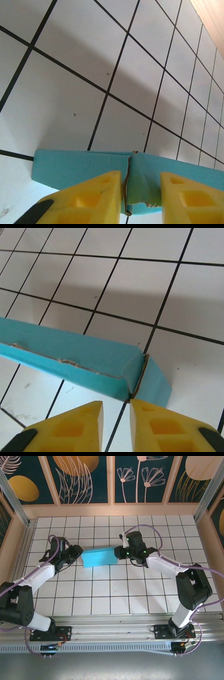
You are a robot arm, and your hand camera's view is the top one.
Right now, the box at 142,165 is 1 centimetre from the gripper tips.
